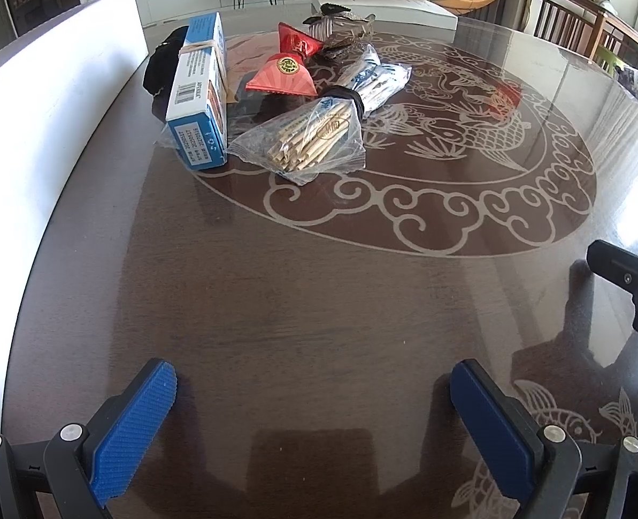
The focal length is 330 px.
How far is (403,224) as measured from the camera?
0.151 meters

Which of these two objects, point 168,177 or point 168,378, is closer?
point 168,378

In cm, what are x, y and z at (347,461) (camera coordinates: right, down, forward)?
(1.0, 6.7, 9.4)

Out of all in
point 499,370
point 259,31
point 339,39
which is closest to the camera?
point 499,370

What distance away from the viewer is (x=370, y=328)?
0.122 metres

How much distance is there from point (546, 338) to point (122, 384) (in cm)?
17.9

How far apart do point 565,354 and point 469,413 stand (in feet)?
0.220

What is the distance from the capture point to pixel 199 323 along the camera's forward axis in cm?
12.2

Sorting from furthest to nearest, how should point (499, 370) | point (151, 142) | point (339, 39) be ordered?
point (339, 39)
point (151, 142)
point (499, 370)

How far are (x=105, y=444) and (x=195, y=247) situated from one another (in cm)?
9.8

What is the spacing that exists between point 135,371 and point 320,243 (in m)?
0.095

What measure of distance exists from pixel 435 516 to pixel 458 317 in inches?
3.07

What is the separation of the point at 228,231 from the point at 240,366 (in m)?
0.063

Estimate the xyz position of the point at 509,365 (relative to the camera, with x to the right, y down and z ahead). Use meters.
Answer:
(0.077, 0.042, 0.112)

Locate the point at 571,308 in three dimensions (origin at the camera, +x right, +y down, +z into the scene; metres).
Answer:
(0.125, 0.023, 0.125)

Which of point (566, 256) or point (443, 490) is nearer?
point (443, 490)

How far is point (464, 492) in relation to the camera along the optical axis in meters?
0.086

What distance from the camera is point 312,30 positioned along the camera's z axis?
24.0 cm

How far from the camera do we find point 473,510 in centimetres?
8.1

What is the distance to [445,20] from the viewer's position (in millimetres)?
359

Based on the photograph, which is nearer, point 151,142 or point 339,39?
point 151,142

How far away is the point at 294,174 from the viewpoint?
0.527ft

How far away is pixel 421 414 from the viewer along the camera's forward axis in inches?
4.07
